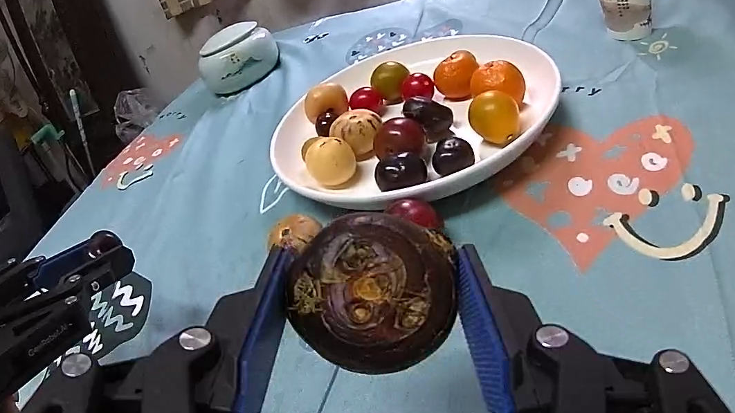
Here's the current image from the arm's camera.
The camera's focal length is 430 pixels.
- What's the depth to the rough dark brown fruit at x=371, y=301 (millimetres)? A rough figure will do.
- approximately 95 mm
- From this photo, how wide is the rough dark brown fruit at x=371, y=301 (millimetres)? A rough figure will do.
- approximately 42 mm
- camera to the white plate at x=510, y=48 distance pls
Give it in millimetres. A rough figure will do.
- approximately 392 mm
